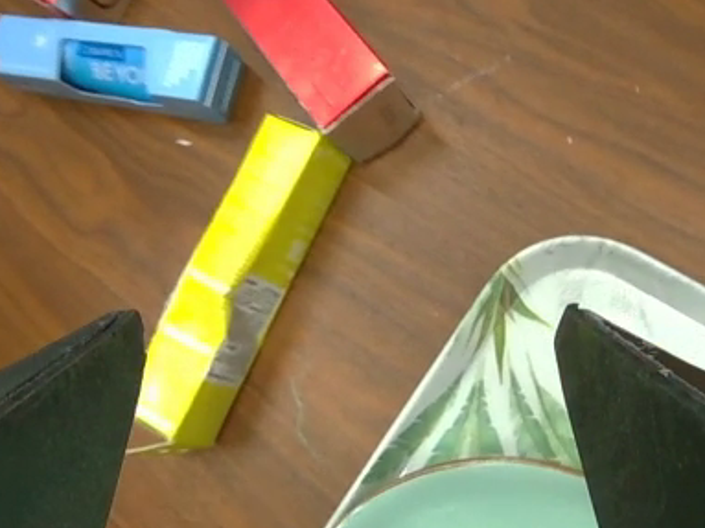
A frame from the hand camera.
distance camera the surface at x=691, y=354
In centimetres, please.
29.4 centimetres

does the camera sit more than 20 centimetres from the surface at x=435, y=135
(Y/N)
Y

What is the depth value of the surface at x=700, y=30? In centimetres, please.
32.0 centimetres

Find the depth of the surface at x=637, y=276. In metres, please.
0.302 metres

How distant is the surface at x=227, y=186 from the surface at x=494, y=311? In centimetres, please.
16.1 centimetres

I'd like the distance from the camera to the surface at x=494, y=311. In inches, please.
12.6 inches

